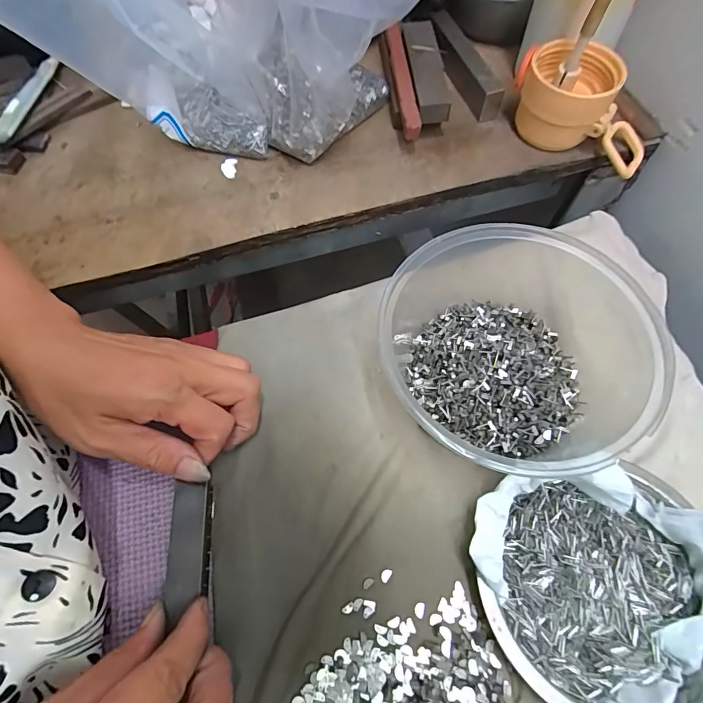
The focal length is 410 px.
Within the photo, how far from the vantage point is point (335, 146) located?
1.095 ft

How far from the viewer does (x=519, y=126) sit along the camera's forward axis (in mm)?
316

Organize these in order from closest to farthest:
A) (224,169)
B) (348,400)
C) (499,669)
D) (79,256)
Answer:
(499,669) → (348,400) → (79,256) → (224,169)

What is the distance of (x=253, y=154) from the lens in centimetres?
32.4

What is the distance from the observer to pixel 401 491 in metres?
0.238

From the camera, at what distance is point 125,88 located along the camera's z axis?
0.949ft

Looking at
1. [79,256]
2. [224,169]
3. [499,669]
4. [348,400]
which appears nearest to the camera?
[499,669]

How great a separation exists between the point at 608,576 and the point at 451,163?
294mm

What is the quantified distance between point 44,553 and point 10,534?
0.017 meters

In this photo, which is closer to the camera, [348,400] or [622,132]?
[348,400]

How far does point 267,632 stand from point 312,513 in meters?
0.061

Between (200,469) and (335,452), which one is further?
(335,452)

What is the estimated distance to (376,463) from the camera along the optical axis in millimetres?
248

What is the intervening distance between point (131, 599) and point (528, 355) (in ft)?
0.878

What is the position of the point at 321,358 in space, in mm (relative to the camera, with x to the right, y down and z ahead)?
(-20, 5, 278)

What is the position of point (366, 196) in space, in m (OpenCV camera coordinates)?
(0.011, -0.117, 0.308)

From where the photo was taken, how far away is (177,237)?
11.73 inches

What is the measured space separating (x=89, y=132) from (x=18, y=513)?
1.055ft

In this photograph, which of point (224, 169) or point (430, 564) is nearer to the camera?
point (430, 564)

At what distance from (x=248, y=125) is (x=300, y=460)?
258mm

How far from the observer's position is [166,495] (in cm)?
24.8

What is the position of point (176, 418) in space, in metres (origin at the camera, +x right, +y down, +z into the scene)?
(-0.090, 0.034, 0.209)

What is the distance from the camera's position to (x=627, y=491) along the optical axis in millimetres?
203
